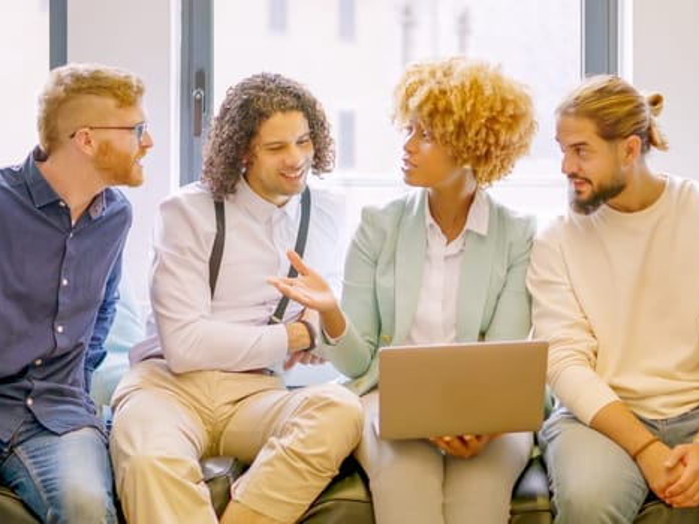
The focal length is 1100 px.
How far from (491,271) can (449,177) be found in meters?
0.24

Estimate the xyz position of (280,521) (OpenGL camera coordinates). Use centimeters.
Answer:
(-13, -50, -213)

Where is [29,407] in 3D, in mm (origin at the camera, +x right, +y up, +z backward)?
(-650, -296, -2224)

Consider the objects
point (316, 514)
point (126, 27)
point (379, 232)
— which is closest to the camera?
point (316, 514)

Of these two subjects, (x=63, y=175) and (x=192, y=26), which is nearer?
(x=63, y=175)

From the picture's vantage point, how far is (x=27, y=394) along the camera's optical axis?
2249 mm

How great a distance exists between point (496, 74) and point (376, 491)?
1051 mm

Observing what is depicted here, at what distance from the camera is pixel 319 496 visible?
2.19 m

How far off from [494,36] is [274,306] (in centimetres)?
137

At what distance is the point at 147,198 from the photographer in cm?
316

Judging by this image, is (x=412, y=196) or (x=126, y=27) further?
(x=126, y=27)

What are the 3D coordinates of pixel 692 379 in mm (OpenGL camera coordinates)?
(739, -253, -2401)

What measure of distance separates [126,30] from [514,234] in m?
1.30

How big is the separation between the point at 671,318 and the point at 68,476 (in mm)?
1312

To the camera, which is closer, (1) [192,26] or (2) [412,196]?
(2) [412,196]

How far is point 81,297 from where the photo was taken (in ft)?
7.66

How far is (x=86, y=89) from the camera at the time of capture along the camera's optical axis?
2.38m

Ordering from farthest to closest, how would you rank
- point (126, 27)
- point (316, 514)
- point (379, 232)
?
point (126, 27) > point (379, 232) > point (316, 514)

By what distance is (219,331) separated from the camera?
241cm

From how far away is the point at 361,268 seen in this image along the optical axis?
256 cm

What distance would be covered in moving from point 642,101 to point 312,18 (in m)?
1.30

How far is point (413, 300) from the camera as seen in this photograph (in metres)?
2.50

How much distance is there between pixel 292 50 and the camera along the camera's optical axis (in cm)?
344
